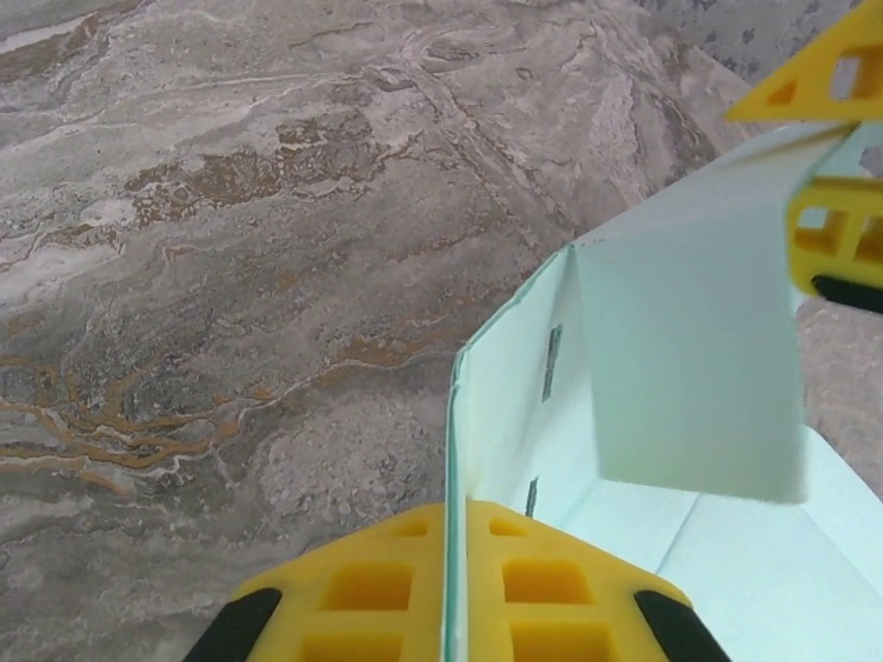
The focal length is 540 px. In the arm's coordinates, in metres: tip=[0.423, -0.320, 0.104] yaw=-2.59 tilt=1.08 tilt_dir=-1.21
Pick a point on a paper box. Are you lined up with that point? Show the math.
Paper box: at (690, 359)
Spot straight below the gripper: (356, 603)
Error right in the picture ≈ 0.043 m
Error up in the picture ≈ 0.033 m
Picture right, in the arm's axes = (cos(yaw), sin(yaw)) = (cos(-2.59), sin(-2.59)) = (-0.852, -0.524)
Picture up, in the arm's axes = (-sin(yaw), cos(yaw)) = (0.524, -0.852)
Move = error right * picture right + error up * picture up = 0.043 * (-0.852, -0.524) + 0.033 * (0.524, -0.852) = (-0.019, -0.051) m
Goal = tip + move = (0.423, -0.320) + (-0.019, -0.051) = (0.404, -0.371) m
Distance to move = sqrt((-0.019)^2 + (-0.051)^2) = 0.054 m
Lined up (within 0.02 m)? 0.054 >= 0.02, so no
